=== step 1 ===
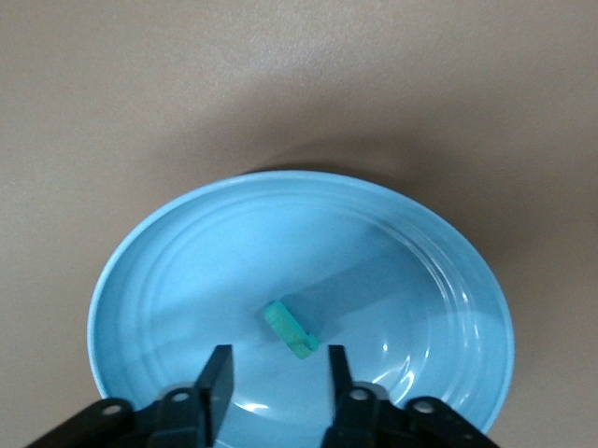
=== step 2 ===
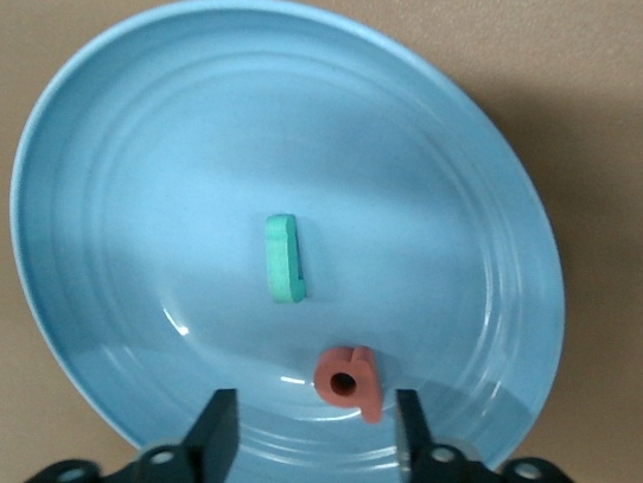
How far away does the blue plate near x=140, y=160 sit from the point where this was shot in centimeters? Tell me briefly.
17.4 centimetres from the camera.
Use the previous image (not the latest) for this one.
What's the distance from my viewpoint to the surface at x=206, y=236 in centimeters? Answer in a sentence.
The camera is 16.9 centimetres from the surface at x=206, y=236.
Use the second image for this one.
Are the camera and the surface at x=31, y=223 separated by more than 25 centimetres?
no
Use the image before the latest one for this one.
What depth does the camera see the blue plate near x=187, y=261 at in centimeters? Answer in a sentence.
The camera is 17.4 centimetres from the blue plate near x=187, y=261.
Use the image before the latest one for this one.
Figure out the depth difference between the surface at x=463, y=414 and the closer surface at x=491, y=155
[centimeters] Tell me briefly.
Close to 2.7 centimetres.
